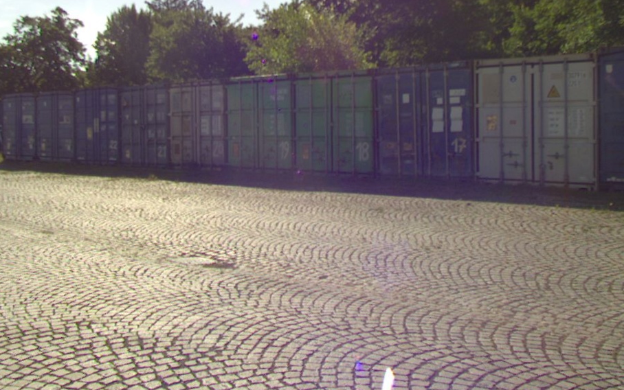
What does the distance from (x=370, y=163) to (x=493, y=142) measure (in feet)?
9.88

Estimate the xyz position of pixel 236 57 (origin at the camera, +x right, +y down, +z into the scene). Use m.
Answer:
(-5.31, -9.31, 46.78)

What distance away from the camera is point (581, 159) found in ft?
43.5

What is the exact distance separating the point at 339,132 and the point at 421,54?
882 inches

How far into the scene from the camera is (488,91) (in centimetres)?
1423

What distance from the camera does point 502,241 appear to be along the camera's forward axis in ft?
27.9

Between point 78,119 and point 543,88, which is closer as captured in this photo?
point 543,88

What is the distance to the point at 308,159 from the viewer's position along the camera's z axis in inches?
679

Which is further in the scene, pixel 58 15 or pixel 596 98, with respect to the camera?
pixel 58 15

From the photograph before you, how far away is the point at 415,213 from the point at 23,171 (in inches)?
611

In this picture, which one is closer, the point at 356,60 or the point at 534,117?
the point at 534,117

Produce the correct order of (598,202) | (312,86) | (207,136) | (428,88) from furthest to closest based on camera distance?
(207,136) > (312,86) > (428,88) > (598,202)

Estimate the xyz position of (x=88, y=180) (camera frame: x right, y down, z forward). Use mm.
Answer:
(-5959, -375, 18015)

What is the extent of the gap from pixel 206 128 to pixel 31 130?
954 centimetres

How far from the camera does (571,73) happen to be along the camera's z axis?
13.2 metres

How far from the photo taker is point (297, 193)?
14.0 m

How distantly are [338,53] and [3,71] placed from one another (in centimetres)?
5337

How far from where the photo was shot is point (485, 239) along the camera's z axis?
869 centimetres

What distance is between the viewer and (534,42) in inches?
1753

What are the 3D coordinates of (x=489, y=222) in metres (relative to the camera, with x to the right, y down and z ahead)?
(2.53, 0.36, 10.04)

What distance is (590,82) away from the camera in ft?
42.7

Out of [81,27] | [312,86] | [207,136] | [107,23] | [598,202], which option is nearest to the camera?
[598,202]

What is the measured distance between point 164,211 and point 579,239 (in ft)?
22.1
